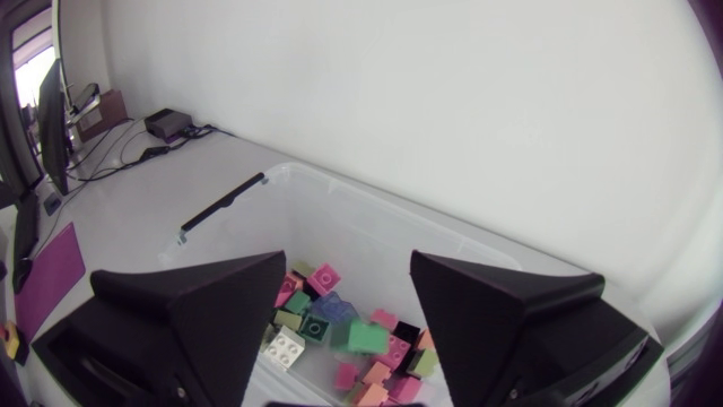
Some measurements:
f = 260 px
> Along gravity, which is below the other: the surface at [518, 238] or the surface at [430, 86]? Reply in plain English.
It's the surface at [518, 238].
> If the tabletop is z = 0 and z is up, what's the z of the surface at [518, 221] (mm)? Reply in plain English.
It's 37 mm up.
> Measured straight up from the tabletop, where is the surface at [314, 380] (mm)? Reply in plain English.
Its height is 0 mm.
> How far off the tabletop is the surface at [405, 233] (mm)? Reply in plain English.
It's 163 mm up.
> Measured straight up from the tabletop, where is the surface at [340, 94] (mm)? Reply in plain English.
It's 182 mm up.
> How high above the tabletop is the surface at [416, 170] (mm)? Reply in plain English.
Its height is 65 mm.
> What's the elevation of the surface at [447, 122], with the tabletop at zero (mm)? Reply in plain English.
It's 181 mm up.
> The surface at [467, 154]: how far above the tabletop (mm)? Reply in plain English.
It's 136 mm up.
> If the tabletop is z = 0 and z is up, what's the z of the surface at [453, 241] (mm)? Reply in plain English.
Its height is 177 mm.
